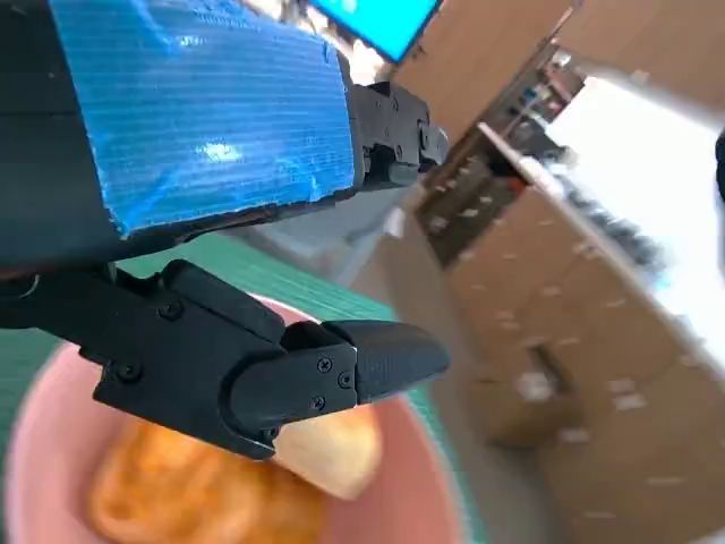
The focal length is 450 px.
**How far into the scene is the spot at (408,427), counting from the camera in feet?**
0.8 ft

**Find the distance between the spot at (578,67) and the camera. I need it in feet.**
9.5 ft

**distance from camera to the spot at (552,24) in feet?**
11.3 ft

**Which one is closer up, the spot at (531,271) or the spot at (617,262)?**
The spot at (617,262)

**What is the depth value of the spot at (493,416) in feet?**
6.0 ft

